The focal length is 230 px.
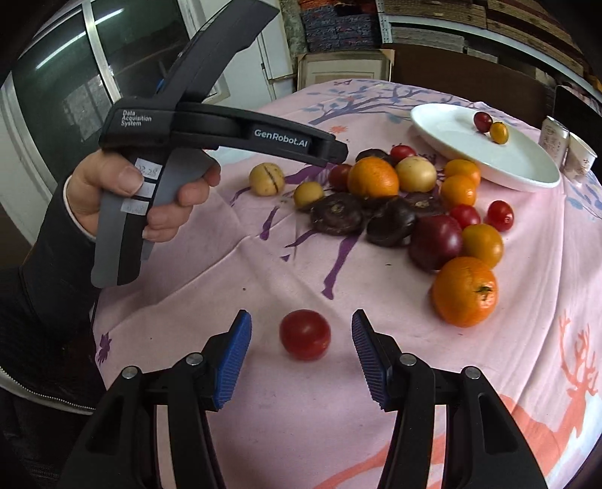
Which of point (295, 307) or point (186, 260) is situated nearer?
point (295, 307)

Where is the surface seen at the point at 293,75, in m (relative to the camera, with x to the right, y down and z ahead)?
(-0.064, -1.226, 1.214)

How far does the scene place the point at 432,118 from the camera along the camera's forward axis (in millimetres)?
292

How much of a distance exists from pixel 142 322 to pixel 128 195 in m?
0.118

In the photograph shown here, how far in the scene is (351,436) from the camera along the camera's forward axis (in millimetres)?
97

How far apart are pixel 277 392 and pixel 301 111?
1.560 ft

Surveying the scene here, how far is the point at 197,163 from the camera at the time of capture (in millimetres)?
133

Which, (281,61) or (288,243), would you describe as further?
(281,61)

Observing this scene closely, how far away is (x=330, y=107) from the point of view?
40.6cm

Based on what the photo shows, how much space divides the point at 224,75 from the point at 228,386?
1464 millimetres

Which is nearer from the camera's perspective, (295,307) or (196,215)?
(295,307)

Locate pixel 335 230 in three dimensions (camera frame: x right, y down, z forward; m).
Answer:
(0.026, -0.021, 0.182)

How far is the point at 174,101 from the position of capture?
0.080 m

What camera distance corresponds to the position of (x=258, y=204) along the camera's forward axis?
0.239m

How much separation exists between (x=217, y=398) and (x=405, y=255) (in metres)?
0.158

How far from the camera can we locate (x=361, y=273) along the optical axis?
0.167 meters

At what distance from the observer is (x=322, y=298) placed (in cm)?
15.8

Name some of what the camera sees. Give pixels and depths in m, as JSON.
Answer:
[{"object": "pink deer-print tablecloth", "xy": [263, 271], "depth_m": 0.181}, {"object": "lone small round red tomato", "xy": [304, 334], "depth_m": 0.121}]
